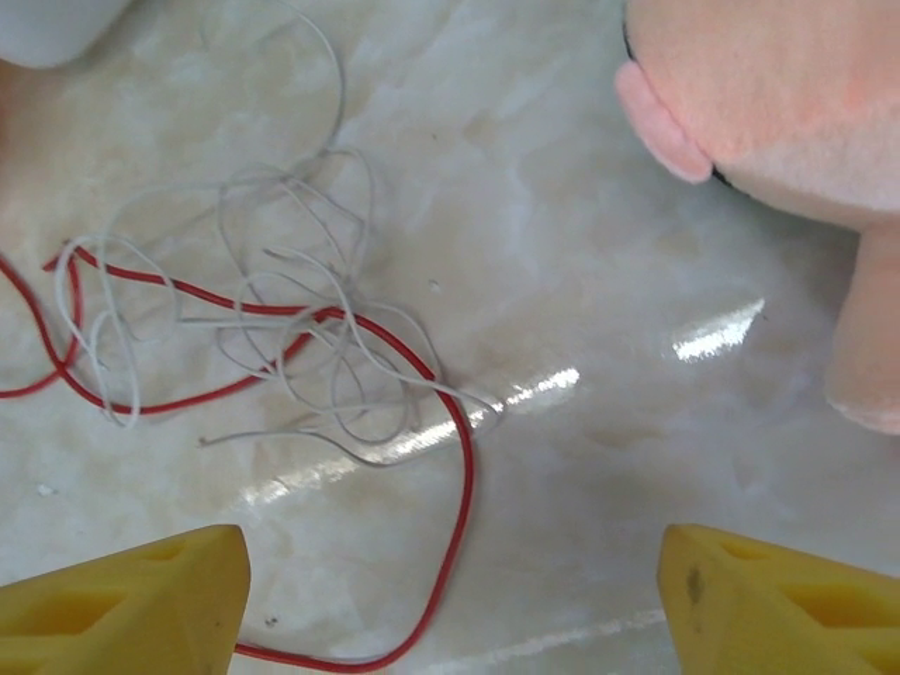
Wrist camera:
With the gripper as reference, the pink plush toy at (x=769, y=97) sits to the right.
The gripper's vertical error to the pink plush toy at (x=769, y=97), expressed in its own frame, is 6.9 centimetres up.
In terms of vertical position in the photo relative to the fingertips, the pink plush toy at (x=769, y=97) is further up.
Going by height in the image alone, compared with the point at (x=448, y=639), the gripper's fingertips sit higher.
